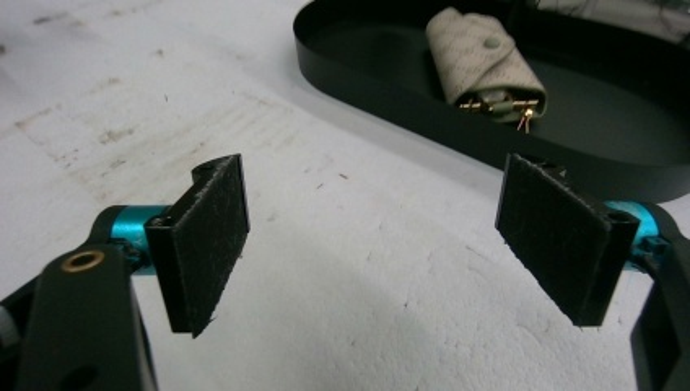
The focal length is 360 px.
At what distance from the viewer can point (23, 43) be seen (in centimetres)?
33.4

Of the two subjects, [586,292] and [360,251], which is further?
[360,251]

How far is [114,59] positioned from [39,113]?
0.266ft

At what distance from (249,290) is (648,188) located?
19.8cm

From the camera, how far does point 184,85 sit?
273mm

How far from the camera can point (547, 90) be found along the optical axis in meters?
0.256

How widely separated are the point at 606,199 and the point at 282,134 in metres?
0.186

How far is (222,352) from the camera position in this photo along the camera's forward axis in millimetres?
139

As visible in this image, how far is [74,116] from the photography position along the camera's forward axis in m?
0.251

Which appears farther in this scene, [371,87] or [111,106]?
[111,106]

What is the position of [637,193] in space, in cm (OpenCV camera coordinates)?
(14.6, -0.1, 17.6)

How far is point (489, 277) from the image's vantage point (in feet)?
0.516

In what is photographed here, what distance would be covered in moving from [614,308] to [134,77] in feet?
1.132

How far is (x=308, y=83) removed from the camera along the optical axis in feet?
0.881

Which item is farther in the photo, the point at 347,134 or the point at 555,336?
the point at 347,134

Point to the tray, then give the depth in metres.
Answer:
(391, 90), 0.217 metres

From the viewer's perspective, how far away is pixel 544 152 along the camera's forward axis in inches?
7.04

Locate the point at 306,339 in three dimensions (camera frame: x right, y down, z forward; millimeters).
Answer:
(-15, 58, 142)
